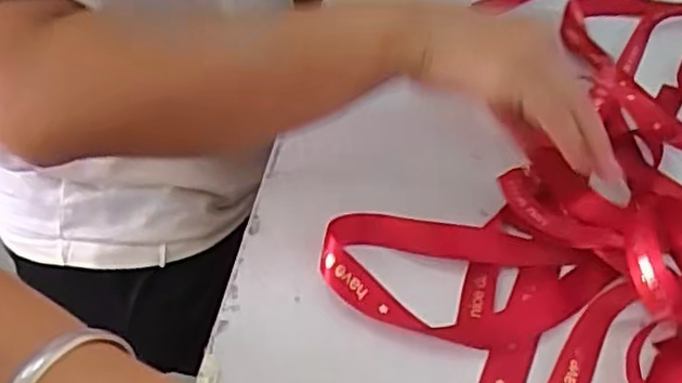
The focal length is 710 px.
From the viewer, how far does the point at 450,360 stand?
0.34 metres

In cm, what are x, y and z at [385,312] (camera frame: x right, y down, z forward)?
(2.4, 6.1, 36.1)

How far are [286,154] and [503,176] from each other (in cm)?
14.2

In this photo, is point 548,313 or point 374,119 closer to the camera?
point 548,313

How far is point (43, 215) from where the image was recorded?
0.61 metres

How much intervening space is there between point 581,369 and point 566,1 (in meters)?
0.36

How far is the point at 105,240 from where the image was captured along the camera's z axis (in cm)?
59.7

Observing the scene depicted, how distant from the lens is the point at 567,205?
396 mm

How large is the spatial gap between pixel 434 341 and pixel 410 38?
151mm

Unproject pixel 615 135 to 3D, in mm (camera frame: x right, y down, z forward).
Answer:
(180, -36, 445)

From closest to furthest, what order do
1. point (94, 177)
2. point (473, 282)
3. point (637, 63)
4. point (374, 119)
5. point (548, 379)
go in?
1. point (548, 379)
2. point (473, 282)
3. point (374, 119)
4. point (637, 63)
5. point (94, 177)

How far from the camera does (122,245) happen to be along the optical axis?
596 mm

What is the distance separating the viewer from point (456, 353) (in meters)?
0.34

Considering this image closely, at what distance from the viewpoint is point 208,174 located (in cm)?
60.4

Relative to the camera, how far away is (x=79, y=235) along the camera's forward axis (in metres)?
0.60

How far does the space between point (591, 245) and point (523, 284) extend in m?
0.05

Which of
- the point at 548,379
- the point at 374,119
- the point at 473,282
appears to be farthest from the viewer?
the point at 374,119

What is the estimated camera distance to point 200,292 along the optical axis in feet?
1.93

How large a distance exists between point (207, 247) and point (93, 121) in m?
0.23

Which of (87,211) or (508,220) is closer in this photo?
(508,220)

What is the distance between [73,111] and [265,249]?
0.12 meters

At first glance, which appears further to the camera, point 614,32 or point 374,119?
point 614,32

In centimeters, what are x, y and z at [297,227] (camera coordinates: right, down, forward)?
(-2.3, 2.0, 41.1)
